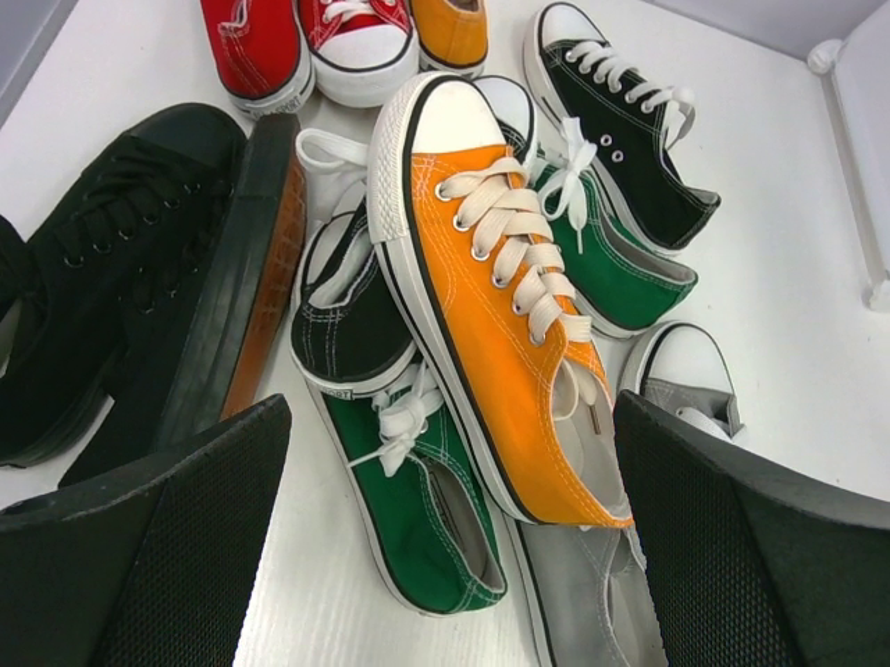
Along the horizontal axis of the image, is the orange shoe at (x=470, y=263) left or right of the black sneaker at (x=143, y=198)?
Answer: right
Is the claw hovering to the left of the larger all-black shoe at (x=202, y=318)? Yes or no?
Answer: No
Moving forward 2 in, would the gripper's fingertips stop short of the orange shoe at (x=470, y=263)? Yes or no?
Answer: Yes
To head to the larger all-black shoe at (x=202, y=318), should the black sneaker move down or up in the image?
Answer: down
